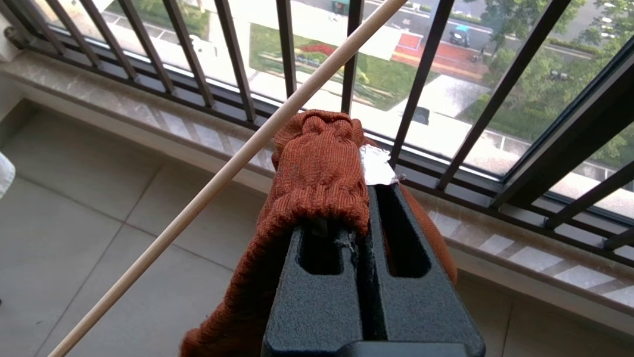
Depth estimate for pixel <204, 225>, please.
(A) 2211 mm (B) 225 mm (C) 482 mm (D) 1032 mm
D
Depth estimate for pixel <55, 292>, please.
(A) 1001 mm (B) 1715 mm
A
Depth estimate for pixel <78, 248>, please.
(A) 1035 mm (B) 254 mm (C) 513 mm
A
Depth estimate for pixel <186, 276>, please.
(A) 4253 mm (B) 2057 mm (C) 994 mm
C
